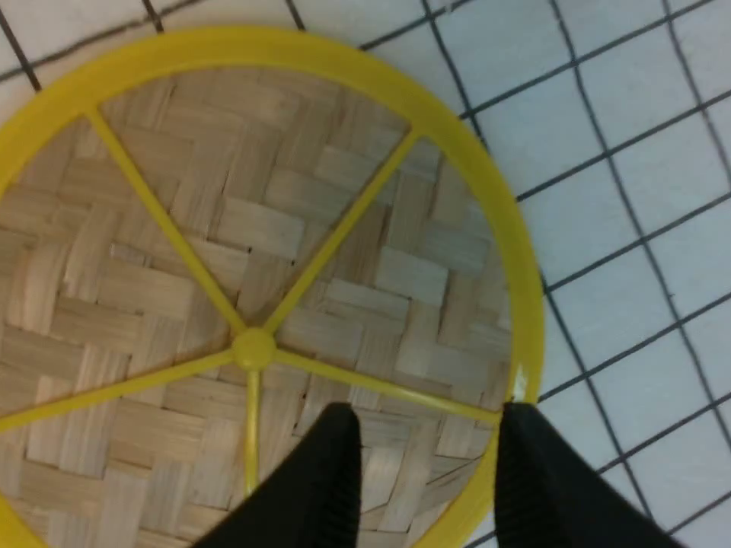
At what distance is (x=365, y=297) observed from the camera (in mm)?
243

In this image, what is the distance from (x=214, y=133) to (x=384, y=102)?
0.061 meters

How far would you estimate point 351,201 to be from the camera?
244 millimetres

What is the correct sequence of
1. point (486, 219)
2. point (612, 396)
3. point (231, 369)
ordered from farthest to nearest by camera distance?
1. point (612, 396)
2. point (486, 219)
3. point (231, 369)

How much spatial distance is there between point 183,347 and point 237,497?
0.180 ft

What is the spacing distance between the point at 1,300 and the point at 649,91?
0.255 metres

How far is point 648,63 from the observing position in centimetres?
28.1

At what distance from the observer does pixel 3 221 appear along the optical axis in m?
0.236

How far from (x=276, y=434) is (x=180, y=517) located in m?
0.043

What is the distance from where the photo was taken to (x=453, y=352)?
0.251m

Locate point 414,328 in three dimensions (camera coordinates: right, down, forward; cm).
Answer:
(1.8, 2.0, 24.7)

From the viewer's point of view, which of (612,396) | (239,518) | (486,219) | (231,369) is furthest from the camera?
(612,396)

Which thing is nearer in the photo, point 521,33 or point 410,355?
point 410,355

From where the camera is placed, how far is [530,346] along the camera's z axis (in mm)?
260

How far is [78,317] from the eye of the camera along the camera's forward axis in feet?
0.767

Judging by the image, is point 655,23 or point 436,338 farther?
point 655,23

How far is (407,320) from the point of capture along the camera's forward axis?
0.809ft

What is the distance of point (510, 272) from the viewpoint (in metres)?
0.258

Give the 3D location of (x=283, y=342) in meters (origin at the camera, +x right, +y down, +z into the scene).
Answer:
(-0.028, 0.023, 0.235)

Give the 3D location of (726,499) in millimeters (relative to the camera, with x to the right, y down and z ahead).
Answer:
(154, 97, 285)

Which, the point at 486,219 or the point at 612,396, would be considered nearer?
the point at 486,219

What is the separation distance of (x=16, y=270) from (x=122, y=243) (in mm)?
35
